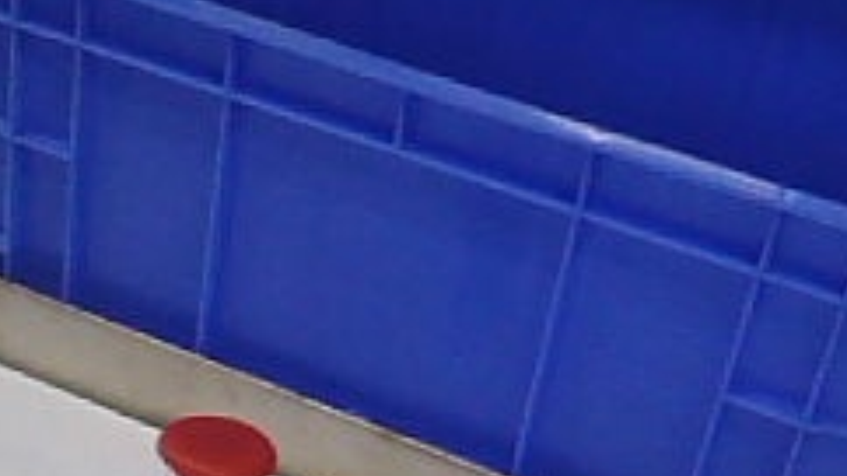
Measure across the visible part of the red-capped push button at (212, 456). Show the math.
Physical size: about 3.7 cm
Edge pixels: (162, 456), (278, 456)
Apparent size = 278 - 162 = 116 px
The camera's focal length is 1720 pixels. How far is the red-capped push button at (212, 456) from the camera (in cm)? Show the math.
Distance from the camera = focal length * physical size / apparent size = 1720 * 3.7 / 116 = 54.9 cm
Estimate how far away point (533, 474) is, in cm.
64.8
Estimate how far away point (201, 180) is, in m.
0.655
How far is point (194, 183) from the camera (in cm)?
65.7
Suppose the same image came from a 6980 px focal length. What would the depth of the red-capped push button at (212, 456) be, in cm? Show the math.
Distance from the camera = focal length * physical size / apparent size = 6980 * 3.7 / 116 = 222.6 cm
